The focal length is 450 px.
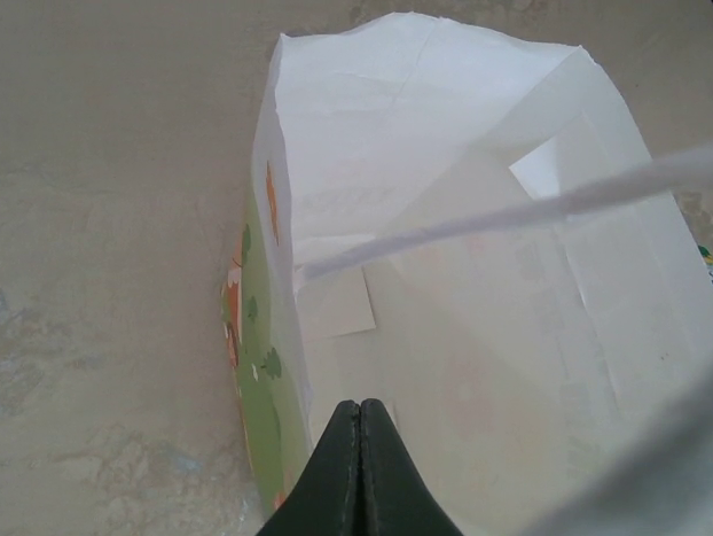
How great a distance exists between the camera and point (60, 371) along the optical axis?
315 mm

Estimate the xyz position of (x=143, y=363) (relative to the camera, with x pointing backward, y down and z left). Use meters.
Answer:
(-0.331, 0.071, 0.159)

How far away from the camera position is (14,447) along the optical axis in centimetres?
29.7

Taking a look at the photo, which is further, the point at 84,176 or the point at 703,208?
the point at 703,208

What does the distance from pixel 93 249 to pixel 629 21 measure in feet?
2.25

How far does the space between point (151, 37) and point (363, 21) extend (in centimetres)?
21.0

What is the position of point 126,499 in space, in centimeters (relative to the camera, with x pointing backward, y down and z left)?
(-30.7, 16.1, 16.0)

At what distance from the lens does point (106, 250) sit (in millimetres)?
343

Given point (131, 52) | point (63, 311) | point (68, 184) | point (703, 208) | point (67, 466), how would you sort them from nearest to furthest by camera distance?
1. point (67, 466)
2. point (63, 311)
3. point (68, 184)
4. point (131, 52)
5. point (703, 208)

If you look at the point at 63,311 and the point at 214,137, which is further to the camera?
the point at 214,137

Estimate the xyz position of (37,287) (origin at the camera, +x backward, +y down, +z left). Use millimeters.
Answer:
(-324, 14, 234)

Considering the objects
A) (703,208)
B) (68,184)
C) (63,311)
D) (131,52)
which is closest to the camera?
(63,311)

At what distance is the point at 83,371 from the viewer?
31.9 centimetres

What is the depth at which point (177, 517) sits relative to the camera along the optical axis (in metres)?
0.31

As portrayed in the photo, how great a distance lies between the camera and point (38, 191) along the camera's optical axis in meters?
0.34

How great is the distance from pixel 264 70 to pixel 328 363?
0.28m

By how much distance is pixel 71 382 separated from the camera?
31.5 centimetres

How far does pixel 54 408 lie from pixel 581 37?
0.67 m

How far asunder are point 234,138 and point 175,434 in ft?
0.81

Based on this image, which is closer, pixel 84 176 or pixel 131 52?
pixel 84 176

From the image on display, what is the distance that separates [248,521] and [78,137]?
0.33m

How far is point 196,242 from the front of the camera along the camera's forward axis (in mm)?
363

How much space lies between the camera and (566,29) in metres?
0.55
